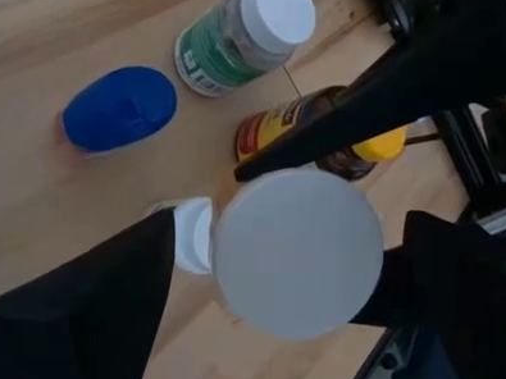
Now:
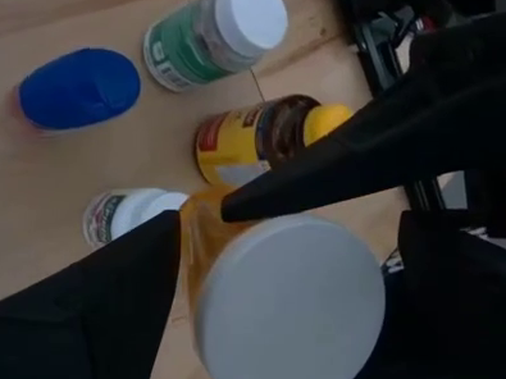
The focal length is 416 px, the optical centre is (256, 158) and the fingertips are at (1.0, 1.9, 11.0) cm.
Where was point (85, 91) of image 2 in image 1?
[123, 109]
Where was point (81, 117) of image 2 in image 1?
[122, 135]
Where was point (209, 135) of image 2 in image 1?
[249, 136]
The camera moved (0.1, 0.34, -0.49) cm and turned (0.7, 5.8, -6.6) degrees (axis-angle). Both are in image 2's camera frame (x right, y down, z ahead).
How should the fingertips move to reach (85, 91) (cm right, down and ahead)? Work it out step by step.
Match in image 1: (123, 109)
Lens distortion: small
Without the rotation = (123, 109) rotated by (-0.7, -5.8, 6.6) degrees = (82, 94)
Shift in x = 82 - 85 = -3 px, too small to triangulate
Depth: about 21.5 cm
Right of the camera = (x - centre x) * depth / focal length = (85 - 256) * 21.5 / 416 = -8.8 cm
Down from the camera = (y - centre y) * depth / focal length = (91 - 158) * 21.5 / 416 = -3.5 cm
Offset = (right, down, depth) - fingertips = (-8.8, -3.5, 21.5) - (1.0, 1.9, 11.0) = (-9.8, -5.4, 10.5) cm
Is that point where the fingertips would close? no
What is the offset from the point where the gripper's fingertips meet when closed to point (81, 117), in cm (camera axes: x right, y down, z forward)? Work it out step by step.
Match in image 1: (122, 135)
Lens distortion: small
Without the rotation = (122, 135) rotated by (-0.7, -5.8, 6.6) degrees = (77, 121)
Shift in x = 77 - 81 = -4 px, too small to triangulate
Depth: about 22.0 cm
Right of the camera = (x - centre x) * depth / focal length = (81 - 256) * 22.0 / 416 = -9.3 cm
Down from the camera = (y - centre y) * depth / focal length = (117 - 158) * 22.0 / 416 = -2.2 cm
Offset = (right, down, depth) - fingertips = (-9.3, -2.2, 22.0) - (1.0, 1.9, 11.0) = (-10.3, -4.1, 11.0) cm
Is that point where the fingertips would close? no
